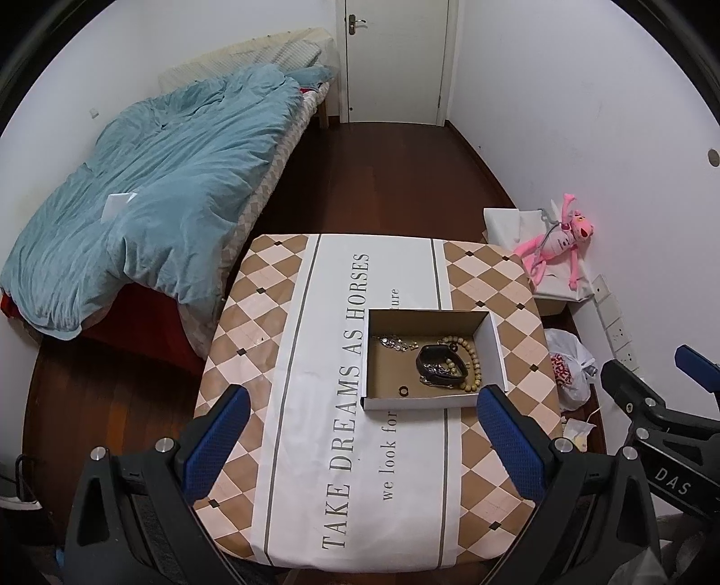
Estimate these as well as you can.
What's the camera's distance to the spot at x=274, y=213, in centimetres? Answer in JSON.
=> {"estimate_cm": 130.2}
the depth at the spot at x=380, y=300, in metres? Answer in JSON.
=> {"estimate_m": 0.458}
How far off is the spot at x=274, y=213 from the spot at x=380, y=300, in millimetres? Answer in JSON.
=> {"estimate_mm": 1071}
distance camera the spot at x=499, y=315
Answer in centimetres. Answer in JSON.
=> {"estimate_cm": 44.0}
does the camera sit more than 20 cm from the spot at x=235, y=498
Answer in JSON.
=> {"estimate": true}
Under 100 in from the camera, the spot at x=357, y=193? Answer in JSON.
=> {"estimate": true}
